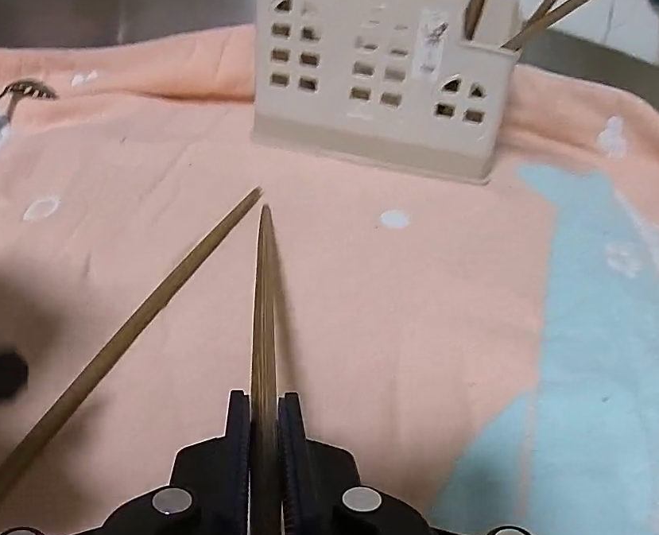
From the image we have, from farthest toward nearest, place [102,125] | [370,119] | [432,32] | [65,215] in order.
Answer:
1. [102,125]
2. [370,119]
3. [432,32]
4. [65,215]

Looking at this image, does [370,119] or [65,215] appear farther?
[370,119]

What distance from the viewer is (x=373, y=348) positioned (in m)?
0.221

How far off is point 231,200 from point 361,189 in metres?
0.089

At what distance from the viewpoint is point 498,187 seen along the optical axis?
1.198 feet

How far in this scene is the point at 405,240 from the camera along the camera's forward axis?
0.291 m

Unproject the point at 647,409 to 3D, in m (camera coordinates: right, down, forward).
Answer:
(0.166, 0.069, 0.205)

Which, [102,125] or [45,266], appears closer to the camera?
[45,266]

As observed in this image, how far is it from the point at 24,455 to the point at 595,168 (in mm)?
505

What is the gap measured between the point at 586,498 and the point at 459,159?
25.5cm

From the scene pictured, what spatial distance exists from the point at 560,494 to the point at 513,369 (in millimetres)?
67

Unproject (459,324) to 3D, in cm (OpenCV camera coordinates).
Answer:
(6.6, 2.8, 24.0)

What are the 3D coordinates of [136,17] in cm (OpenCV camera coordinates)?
(-18.3, -25.3, 41.5)

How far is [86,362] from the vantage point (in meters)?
0.191

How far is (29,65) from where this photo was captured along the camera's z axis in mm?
433

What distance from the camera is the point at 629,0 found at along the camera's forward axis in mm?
378

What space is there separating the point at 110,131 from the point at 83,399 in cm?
26.8

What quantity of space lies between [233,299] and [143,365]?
57 mm

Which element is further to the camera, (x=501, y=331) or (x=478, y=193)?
(x=478, y=193)

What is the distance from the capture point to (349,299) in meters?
0.244

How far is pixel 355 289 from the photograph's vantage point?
0.251 metres

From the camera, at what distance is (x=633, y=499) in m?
0.166

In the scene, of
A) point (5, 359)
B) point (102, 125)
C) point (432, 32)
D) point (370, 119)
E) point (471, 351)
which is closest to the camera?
point (5, 359)
